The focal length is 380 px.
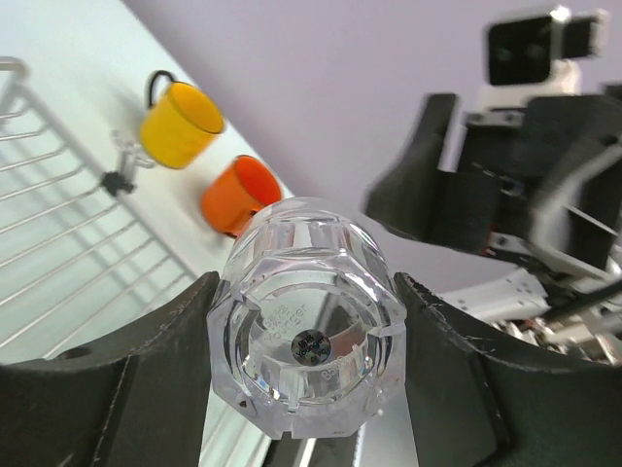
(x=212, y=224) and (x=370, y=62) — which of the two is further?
(x=370, y=62)

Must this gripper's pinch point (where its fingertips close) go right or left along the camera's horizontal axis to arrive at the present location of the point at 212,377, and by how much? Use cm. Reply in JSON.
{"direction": "left", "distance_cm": 3.1}

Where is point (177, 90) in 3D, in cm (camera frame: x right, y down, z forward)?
(-18.3, -19.4, 50.5)

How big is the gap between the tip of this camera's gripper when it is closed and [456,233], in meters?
0.124

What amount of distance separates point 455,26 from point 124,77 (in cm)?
52.9

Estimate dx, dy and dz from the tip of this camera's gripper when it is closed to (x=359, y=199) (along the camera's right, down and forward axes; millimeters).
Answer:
(95, -93, 640)

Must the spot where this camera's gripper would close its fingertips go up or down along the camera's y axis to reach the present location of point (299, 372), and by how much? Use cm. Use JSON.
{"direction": "down", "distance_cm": 2.6}

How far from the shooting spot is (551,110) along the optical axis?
206 mm

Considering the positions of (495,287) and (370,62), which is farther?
(370,62)

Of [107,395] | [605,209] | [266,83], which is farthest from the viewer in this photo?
[266,83]

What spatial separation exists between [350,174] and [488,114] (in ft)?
1.743

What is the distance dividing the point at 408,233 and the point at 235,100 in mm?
625

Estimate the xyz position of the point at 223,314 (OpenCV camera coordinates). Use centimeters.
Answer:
(-2.8, 2.4, 11.6)

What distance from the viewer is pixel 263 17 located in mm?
674

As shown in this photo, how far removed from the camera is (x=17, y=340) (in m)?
0.294

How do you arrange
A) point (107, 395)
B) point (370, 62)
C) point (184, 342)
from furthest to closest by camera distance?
1. point (370, 62)
2. point (184, 342)
3. point (107, 395)

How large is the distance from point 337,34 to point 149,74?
32.6cm

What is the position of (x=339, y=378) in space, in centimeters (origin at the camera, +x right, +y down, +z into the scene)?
(0.8, 4.6, 12.3)

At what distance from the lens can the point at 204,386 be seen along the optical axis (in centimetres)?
11.5

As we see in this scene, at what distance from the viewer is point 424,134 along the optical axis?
0.774 ft

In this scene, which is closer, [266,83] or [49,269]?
[49,269]

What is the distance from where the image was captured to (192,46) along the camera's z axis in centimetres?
72.4

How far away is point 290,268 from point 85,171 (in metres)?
0.406

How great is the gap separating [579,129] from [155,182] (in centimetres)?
45.8

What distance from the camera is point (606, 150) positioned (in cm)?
18.0

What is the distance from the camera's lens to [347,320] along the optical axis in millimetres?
120

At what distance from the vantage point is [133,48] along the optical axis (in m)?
0.621
